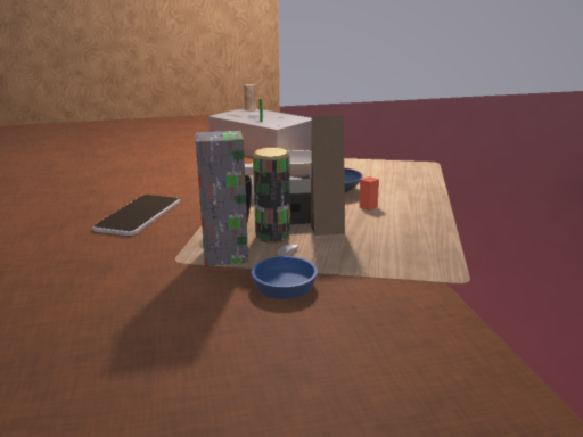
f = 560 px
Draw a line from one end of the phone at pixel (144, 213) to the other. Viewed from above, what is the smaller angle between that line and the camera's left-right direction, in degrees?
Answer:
~73 degrees.
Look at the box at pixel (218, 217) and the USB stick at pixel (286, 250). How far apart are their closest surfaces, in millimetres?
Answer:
~42 millimetres.
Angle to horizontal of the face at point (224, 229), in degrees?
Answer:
~90 degrees.
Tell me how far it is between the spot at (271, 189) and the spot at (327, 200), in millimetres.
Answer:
~100 millimetres.
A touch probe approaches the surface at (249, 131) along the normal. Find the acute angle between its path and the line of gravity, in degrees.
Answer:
~89 degrees.
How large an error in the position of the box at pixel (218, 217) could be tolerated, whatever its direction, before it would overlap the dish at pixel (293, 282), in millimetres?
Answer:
~41 millimetres.
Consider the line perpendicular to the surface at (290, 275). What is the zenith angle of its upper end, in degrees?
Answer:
~1 degree.
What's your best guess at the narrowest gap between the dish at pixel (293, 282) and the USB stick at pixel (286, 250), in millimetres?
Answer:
~37 millimetres.
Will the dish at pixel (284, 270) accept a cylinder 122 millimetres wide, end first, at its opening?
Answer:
No.
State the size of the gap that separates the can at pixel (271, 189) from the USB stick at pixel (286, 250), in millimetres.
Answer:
~21 millimetres.
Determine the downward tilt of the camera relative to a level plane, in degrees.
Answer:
~22 degrees.
